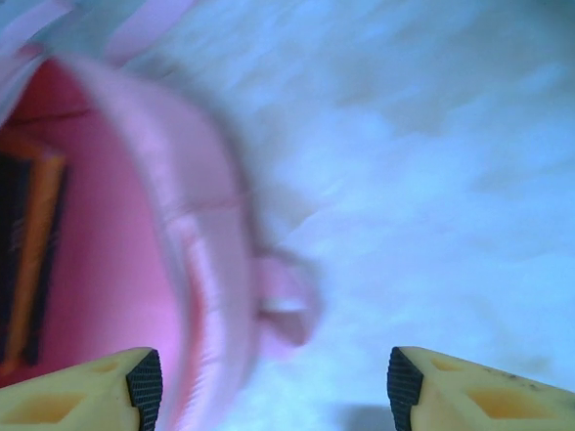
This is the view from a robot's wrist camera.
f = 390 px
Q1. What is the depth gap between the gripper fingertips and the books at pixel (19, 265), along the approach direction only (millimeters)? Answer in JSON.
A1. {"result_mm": 194}

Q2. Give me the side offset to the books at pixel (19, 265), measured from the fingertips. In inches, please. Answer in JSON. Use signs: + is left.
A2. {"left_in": 8.1}

